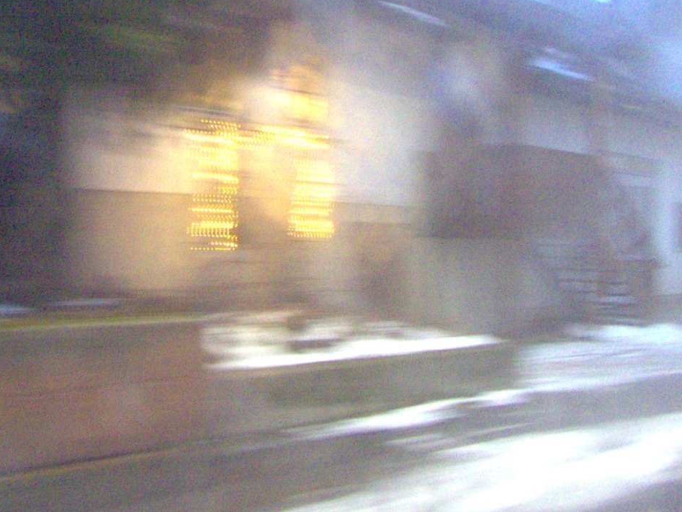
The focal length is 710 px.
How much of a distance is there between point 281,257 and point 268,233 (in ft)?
1.20

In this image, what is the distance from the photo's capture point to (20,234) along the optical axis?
4919 mm

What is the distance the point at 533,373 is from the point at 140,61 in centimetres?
525

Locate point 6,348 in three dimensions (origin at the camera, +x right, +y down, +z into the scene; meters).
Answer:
(-1.94, 0.53, 3.88)

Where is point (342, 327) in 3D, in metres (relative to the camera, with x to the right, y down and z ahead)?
(-0.01, 0.61, 6.44)

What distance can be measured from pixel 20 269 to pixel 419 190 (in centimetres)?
655

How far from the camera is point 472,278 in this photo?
11.1m

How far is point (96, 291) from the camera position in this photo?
18.5 ft

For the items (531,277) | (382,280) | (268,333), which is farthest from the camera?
(531,277)

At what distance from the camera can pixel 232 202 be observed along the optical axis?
17.1ft

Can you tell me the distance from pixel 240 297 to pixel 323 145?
2.62 metres

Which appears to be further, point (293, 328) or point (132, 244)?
point (132, 244)

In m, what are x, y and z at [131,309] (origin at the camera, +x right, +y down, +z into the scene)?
(-1.41, 0.35, 4.61)

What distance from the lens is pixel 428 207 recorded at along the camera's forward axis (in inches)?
399

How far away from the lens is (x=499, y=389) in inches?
279

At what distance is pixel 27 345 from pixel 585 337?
336 inches

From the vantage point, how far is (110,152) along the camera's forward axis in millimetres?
6749

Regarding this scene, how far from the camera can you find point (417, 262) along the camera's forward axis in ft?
33.2

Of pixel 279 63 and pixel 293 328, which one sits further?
pixel 293 328

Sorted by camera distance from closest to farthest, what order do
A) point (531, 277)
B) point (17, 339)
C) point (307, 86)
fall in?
point (17, 339) < point (307, 86) < point (531, 277)

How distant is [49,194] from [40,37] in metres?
1.61

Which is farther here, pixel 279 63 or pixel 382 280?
pixel 382 280

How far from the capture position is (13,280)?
4.85 m
